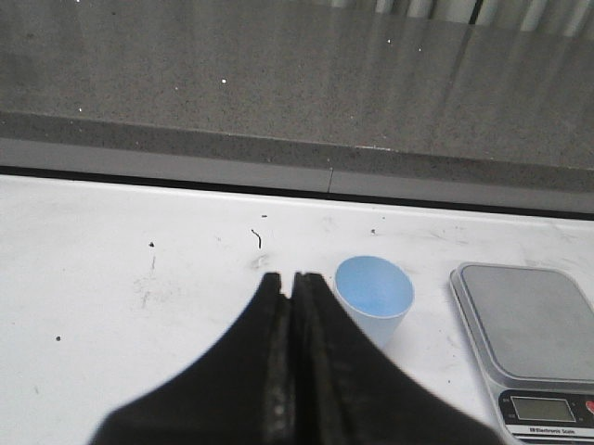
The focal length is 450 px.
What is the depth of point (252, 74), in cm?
72.9
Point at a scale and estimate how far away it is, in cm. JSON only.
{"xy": [526, 315], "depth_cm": 47.5}
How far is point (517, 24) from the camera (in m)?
1.149
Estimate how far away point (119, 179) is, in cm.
62.6
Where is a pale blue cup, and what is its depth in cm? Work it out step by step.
Location: (374, 291)
Edge pixels: (343, 262), (401, 320)
Span in pixels = √((401 - 343)² + (320 - 262)²) = 82 px
Physical span ≈ 7.8 cm
Distance = focal length · physical span / span in pixels = 450 · 7.8 / 82 = 42.8 cm
